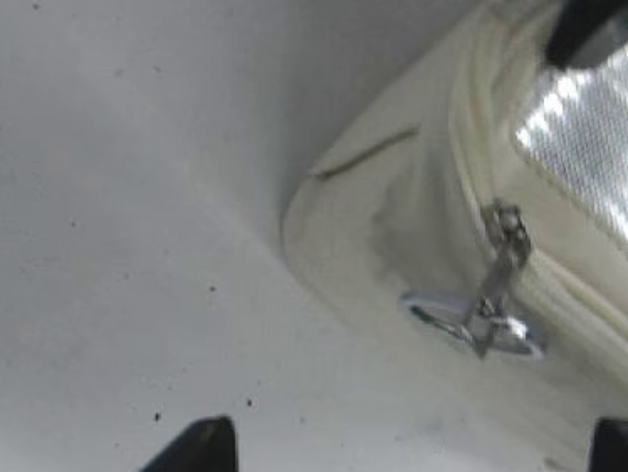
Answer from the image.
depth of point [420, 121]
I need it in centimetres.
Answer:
Around 17.8 cm
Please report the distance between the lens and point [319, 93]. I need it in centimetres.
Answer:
Around 29.9 cm
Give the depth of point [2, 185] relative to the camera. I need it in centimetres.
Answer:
Around 26.3 cm
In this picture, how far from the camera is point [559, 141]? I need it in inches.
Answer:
Around 6.3 in
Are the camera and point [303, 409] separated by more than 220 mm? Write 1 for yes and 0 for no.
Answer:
1
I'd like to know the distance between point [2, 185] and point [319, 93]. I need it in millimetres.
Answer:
Around 109 mm
